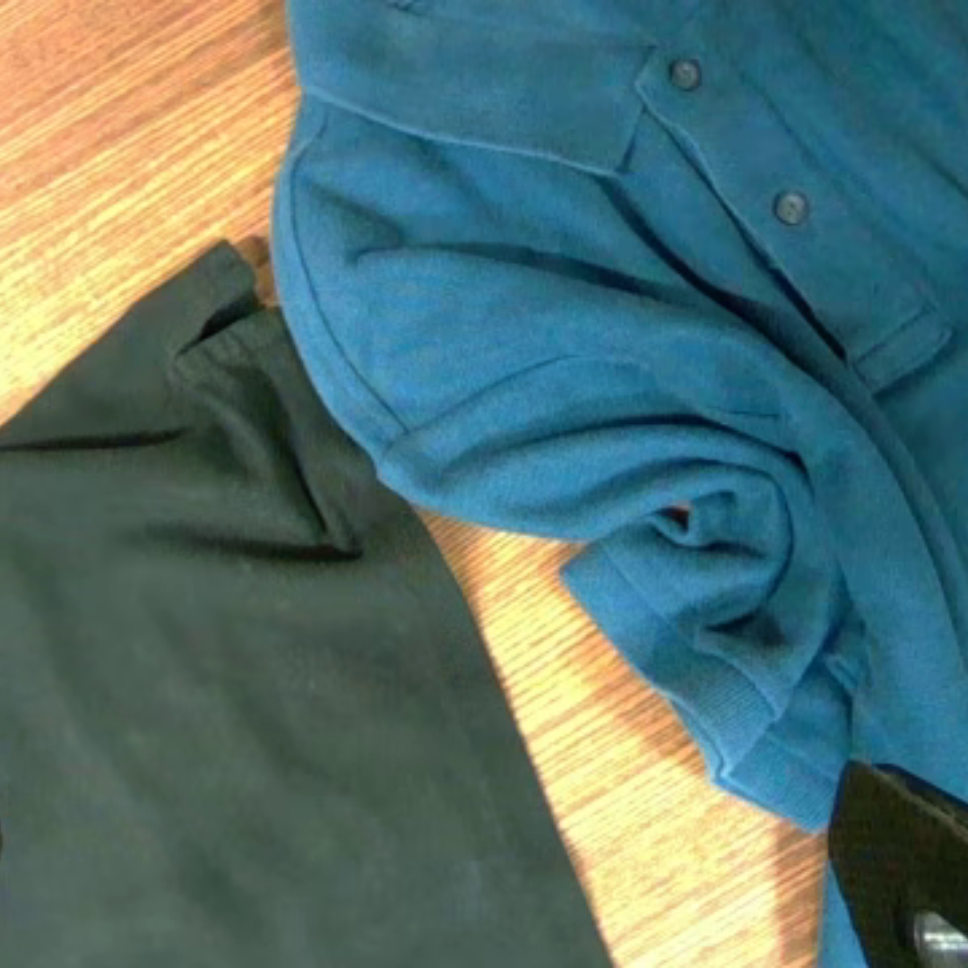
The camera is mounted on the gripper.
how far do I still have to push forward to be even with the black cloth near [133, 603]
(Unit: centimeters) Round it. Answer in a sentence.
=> The axial distance from the jaws to the black cloth near [133, 603] is 19 cm.
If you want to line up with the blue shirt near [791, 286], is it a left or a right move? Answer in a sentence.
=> From the hand's current position, the blue shirt near [791, 286] is to the right.
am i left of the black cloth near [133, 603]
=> no
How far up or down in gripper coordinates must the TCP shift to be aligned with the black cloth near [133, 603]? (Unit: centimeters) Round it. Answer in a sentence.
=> For the arm to point straight at the black cloth near [133, 603], its up/down shift in the end effector's frame is 10 cm down.
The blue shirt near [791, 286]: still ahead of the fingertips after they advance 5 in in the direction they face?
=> yes
